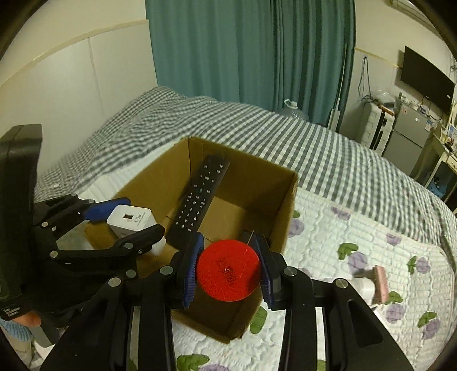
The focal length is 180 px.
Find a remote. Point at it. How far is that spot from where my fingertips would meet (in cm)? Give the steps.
Where the fingertips would meet: pixel (229, 239), depth ≈ 12.9 cm
Remote: pixel (191, 213), depth ≈ 24.9 cm
Forward = object depth - fingertip depth = 24.9 - 12.9 = 12.0 cm
Right of the fingertips ≈ -5.5 cm
Down from the fingertips ≈ -0.5 cm
Total distance = √(forward² + right² + down²) = √(12.0² + (-5.5)² + (-0.5)²) = 13.2 cm
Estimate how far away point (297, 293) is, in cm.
5.9
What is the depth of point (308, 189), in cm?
32.0
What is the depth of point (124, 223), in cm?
14.4
